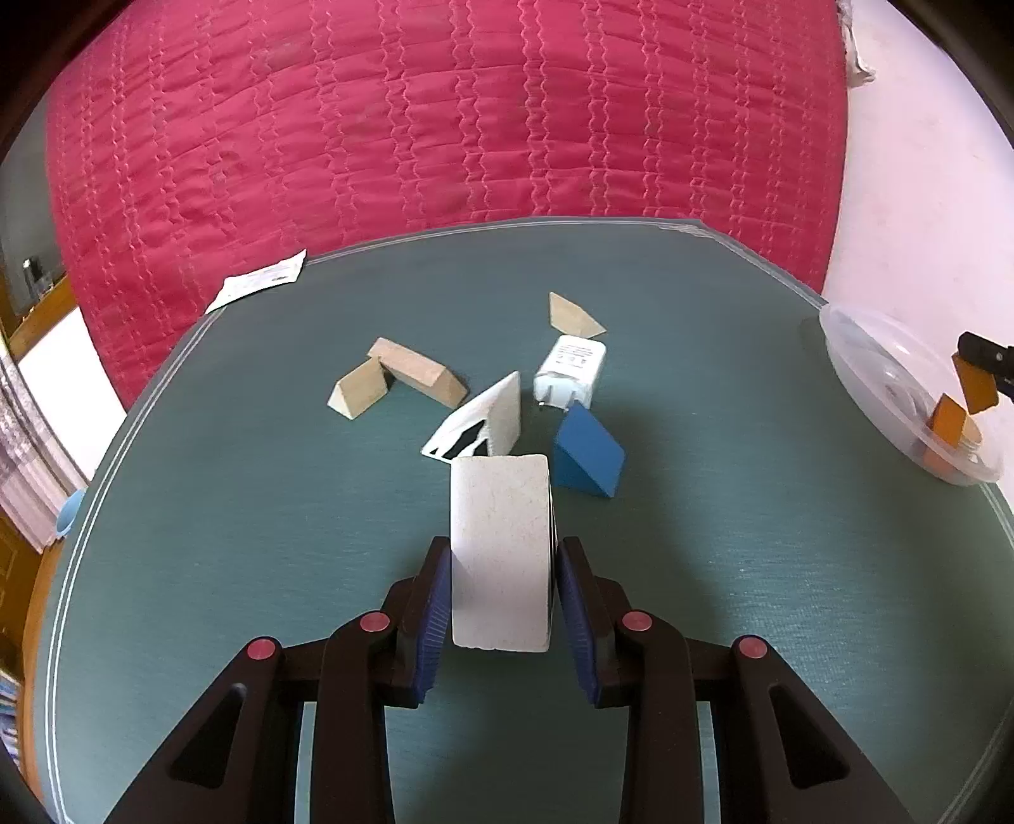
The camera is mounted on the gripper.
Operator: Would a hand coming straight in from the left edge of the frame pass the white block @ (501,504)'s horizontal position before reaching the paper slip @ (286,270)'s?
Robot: no
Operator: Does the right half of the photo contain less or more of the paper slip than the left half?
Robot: less
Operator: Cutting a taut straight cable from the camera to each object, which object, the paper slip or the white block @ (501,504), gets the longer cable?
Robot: the paper slip
